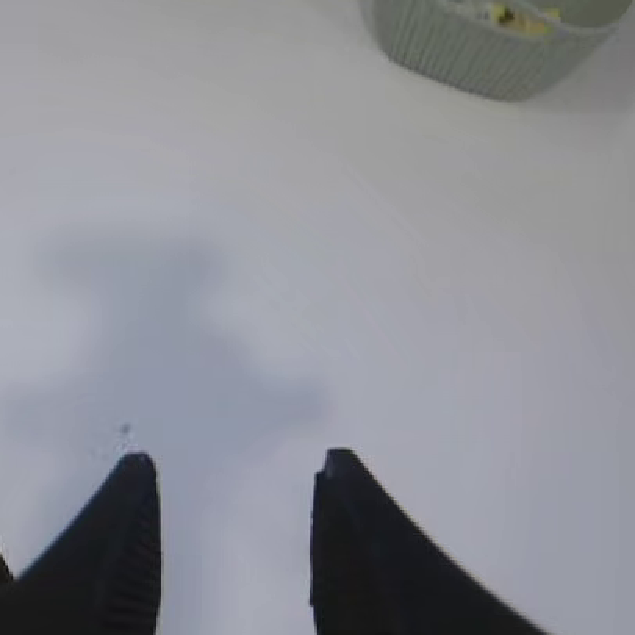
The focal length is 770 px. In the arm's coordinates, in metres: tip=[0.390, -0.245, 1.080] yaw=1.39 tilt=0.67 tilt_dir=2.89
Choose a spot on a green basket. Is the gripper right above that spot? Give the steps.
Green basket: at (473, 38)
Where the gripper would land: (192, 491)
Error right in the image ≈ 0.166 m
Error up in the image ≈ 0.262 m
Image right, in the arm's axes = (cos(yaw), sin(yaw)) = (cos(1.39), sin(1.39)) = (0.180, 0.984)
Image up, in the arm's axes = (-sin(yaw), cos(yaw)) = (-0.984, 0.180)
Move = error right × image right + error up × image up = 0.166 × (0.180, 0.984) + 0.262 × (-0.984, 0.180) = (-0.228, 0.211) m
Goal = tip + move = (0.390, -0.245) + (-0.228, 0.211) = (0.162, -0.034) m
Length of the move = √((-0.228)² + 0.211²) = 0.311 m
Lined up (within 0.02 m)? 0.311 ≥ 0.02, so no
